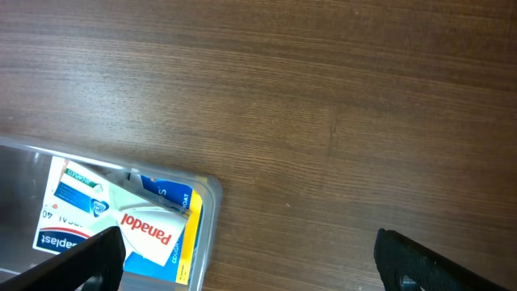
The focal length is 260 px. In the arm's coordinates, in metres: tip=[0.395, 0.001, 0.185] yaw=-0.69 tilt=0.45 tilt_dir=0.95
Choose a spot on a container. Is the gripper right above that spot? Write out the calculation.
Container: pixel (27, 152)
Spot straight below the gripper: (262, 179)
Error right in the picture ≈ -0.281 m
Error up in the picture ≈ 0.028 m
Picture right, in the arm's axes = (cos(yaw), sin(yaw)) = (cos(-0.69), sin(-0.69)) = (0.771, -0.637)
Picture up, in the arm's axes = (-sin(yaw), cos(yaw)) = (0.637, 0.771)
Move = error right × picture right + error up × picture up = -0.281 × (0.771, -0.637) + 0.028 × (0.637, 0.771) = (-0.199, 0.201) m
New position = tip + move = (0.395, 0.001) + (-0.199, 0.201) = (0.196, 0.202) m
Distance to move = √((-0.199)² + 0.201²) = 0.283 m
Lined up (within 0.02 m)? 0.283 ≥ 0.02, so no
